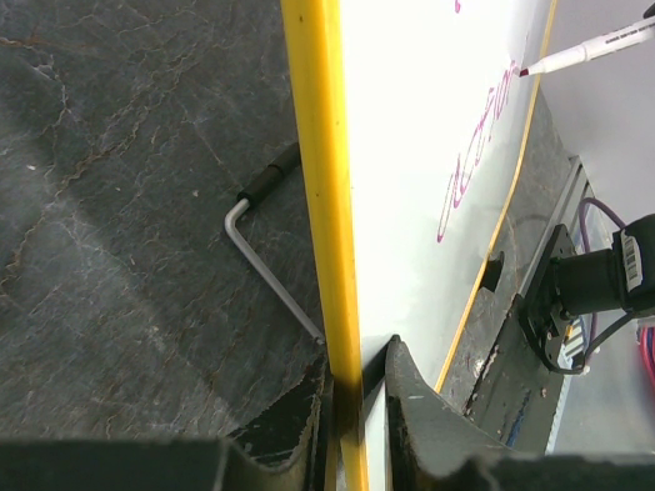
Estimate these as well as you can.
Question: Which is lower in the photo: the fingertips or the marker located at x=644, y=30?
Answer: In the photo, the fingertips appear lower than the marker located at x=644, y=30.

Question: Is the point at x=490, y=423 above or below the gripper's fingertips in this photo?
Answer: In the photo, the point at x=490, y=423 is below the gripper's fingertips.

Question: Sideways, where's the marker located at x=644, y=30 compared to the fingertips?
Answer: Something like 14.3 centimeters right.

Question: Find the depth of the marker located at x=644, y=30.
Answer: Estimated at 24.5 centimeters.

